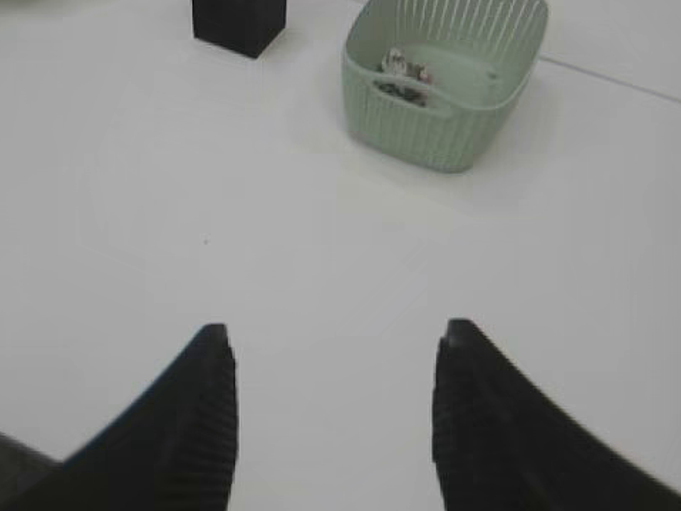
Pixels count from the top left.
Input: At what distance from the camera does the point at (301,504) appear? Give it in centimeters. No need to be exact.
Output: 44 cm.
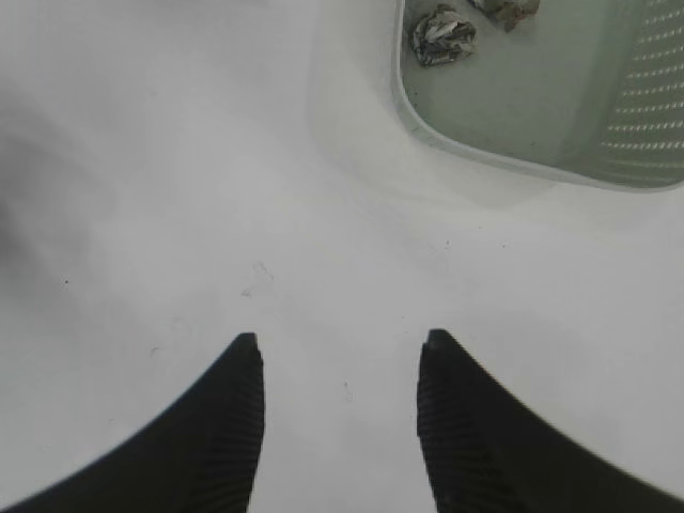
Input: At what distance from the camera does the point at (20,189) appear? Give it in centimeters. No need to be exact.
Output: 31 cm.
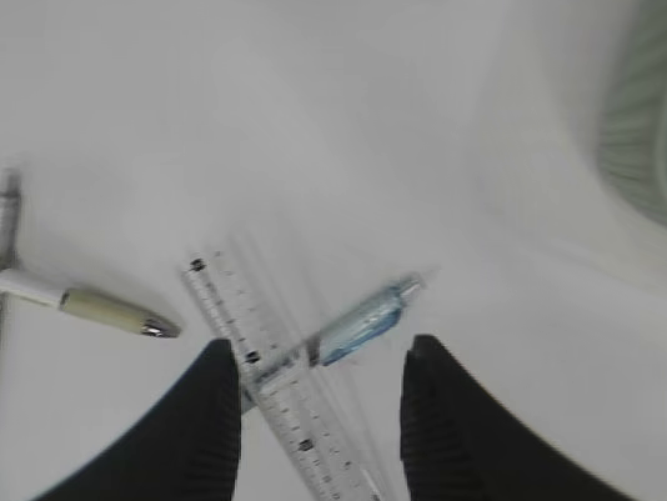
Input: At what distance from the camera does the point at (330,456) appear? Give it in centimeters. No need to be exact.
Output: 30 cm.
